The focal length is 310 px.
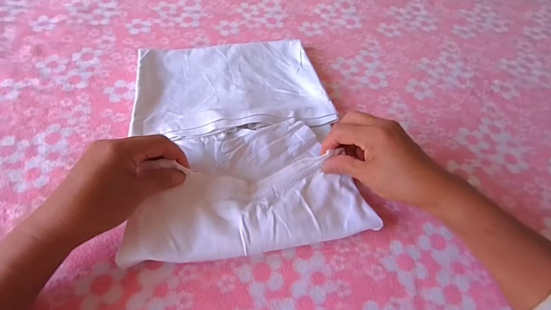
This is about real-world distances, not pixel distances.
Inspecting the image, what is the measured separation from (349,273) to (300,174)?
0.114m

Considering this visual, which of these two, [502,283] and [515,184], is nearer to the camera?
[502,283]

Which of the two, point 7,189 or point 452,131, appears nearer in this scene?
point 7,189

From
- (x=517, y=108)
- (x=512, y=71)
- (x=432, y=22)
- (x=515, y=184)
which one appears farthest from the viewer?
(x=432, y=22)

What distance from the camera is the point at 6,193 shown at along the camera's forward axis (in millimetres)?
329

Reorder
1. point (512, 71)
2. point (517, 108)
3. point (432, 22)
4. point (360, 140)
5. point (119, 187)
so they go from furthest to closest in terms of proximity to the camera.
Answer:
point (432, 22) > point (512, 71) > point (517, 108) > point (360, 140) > point (119, 187)

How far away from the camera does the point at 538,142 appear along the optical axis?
44.5 cm

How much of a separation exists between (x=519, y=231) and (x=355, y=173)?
0.151 meters

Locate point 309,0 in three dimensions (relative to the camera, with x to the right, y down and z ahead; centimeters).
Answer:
(6.7, -30.3, 61.5)

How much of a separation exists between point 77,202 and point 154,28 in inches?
15.21

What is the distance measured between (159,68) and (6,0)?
1.136ft

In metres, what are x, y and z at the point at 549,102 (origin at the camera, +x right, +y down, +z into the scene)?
(0.435, -0.083, 0.499)

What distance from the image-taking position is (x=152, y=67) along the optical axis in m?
0.446

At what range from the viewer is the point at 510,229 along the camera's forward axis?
0.916 ft

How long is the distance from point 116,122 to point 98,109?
1.30 inches

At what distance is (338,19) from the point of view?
0.585 m

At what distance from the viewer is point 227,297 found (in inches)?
11.21

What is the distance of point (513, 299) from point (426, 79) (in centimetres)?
33.5

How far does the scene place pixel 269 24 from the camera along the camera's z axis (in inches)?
22.11

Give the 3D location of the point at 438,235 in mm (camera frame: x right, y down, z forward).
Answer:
(177, 88, 342)

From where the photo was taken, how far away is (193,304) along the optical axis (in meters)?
0.278

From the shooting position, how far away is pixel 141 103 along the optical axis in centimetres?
40.3

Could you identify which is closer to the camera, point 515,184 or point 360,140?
point 360,140
